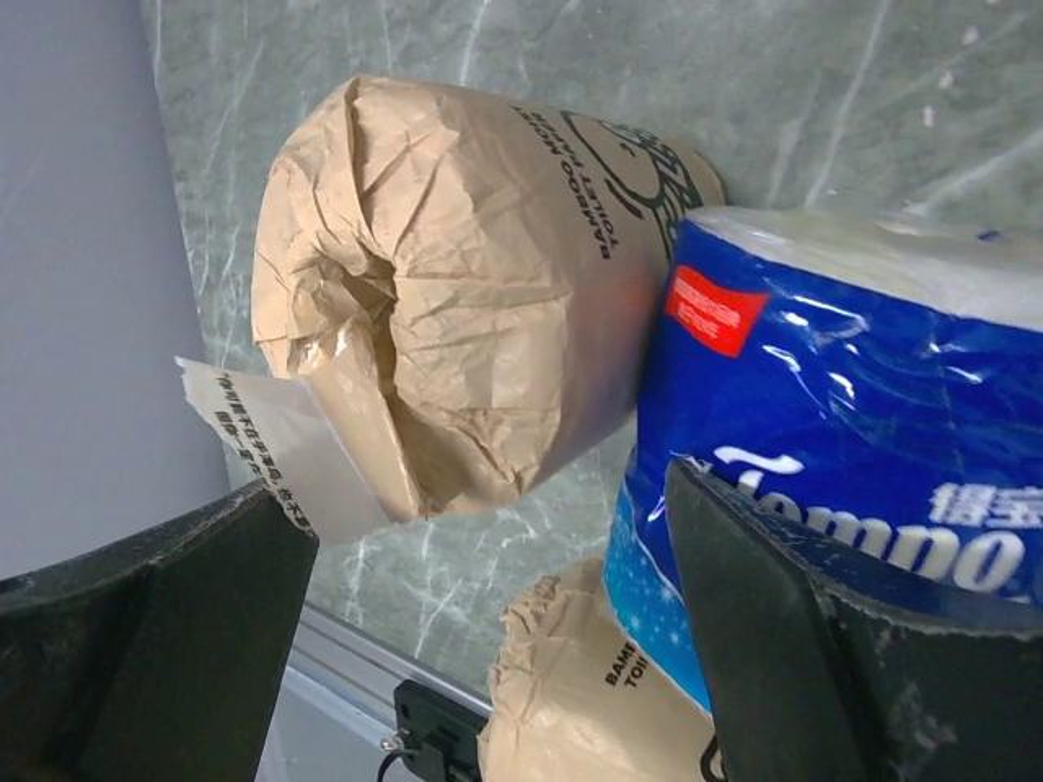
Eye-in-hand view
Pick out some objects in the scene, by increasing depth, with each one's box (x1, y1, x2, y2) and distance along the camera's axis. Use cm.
1. blue plastic package: [605, 207, 1043, 709]; 10.6 cm
2. brown paper wrapped roll: [253, 77, 724, 518]; 12.2 cm
3. brown paper wrapped roll: [479, 559, 724, 782]; 19.5 cm

